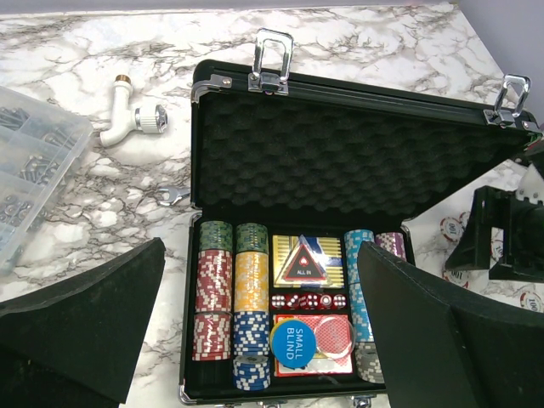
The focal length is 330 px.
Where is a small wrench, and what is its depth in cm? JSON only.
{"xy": [176, 195], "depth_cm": 44.1}
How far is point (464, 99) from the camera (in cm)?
64.9
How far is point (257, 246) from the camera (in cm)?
39.2
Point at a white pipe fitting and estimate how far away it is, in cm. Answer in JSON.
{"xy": [150, 119], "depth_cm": 43.9}
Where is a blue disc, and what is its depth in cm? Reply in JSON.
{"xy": [293, 342], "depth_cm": 36.7}
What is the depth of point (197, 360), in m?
0.35
